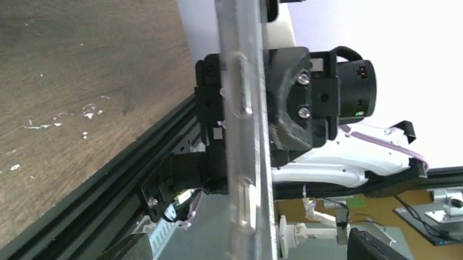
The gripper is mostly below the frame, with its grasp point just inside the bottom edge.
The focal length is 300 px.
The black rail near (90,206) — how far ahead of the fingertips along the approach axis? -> Close to 0.211 meters.
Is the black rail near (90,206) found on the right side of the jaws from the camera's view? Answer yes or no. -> no
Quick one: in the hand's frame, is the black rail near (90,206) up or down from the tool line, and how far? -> Move the gripper 0.145 meters down.
